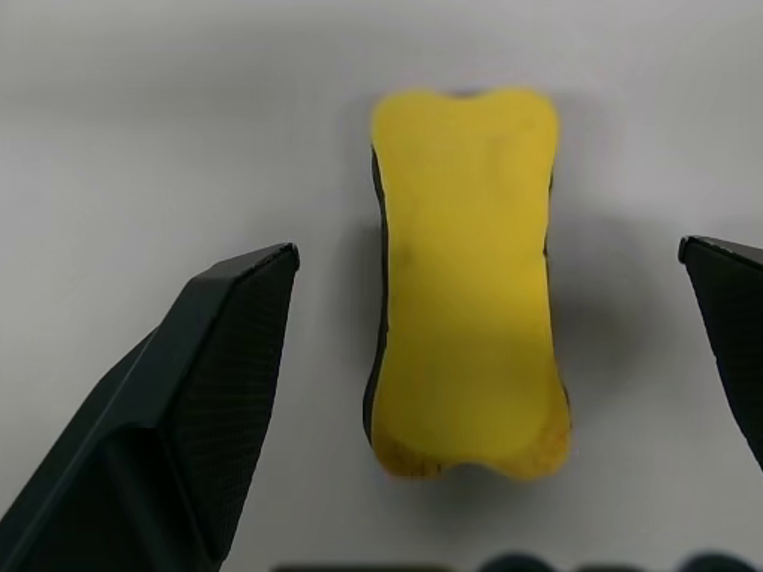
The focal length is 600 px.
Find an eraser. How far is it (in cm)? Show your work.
Position in the image: (465, 280)
Edges: (468, 96), (468, 463)
Size in the image = 463 - 96 = 367 px
Actual size ≈ 6.6 cm
Distance from the camera = focal length · actual size / size in the image = 600 · 6.6 / 367 = 10.8 cm
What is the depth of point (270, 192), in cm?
13.1
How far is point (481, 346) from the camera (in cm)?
10.1
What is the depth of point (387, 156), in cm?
11.2
